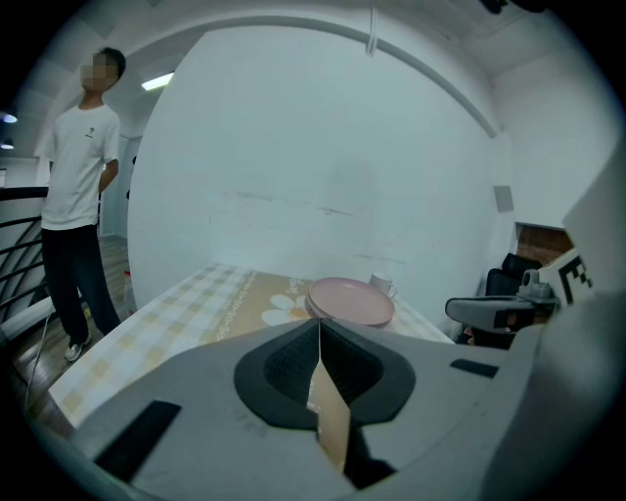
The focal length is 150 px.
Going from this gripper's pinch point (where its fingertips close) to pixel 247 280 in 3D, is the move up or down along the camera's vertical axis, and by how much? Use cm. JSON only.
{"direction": "down", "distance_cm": 5.3}

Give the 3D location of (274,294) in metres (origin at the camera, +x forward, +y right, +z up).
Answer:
(0.426, -0.125, -0.137)

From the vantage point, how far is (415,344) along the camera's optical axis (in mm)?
60

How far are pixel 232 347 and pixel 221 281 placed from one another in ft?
1.425

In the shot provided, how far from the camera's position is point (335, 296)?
1.494ft

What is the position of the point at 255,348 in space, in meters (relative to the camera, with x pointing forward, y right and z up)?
(0.066, -0.032, -0.053)

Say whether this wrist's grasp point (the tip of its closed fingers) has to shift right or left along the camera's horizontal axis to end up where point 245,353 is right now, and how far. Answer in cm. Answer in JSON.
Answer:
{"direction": "left", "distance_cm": 4.3}

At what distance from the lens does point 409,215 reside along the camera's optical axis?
1.967 ft

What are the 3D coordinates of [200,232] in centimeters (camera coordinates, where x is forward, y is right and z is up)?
(49.2, -45.5, 6.5)

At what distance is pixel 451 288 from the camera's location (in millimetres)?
745

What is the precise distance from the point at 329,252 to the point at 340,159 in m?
0.367

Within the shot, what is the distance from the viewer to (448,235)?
2.166 ft

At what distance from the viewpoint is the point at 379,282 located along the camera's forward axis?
0.492m

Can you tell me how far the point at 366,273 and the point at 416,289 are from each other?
0.341 meters

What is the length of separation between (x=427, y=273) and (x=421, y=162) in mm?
568

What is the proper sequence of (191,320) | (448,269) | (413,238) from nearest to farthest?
(191,320) < (413,238) < (448,269)

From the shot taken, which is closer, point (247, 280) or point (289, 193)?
point (247, 280)

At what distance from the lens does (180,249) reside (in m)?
0.489

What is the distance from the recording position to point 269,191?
1.655 feet

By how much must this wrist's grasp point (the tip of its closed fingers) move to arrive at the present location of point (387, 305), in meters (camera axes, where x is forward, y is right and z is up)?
(0.299, 0.212, -0.121)

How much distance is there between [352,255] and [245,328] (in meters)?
0.464

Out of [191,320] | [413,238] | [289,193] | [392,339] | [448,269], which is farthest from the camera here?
[448,269]

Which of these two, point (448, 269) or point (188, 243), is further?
point (448, 269)

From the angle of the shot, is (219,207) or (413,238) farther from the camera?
(413,238)

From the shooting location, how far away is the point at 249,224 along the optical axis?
51.8 centimetres

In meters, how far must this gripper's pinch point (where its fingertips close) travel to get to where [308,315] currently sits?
0.278

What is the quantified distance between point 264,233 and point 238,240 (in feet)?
0.352
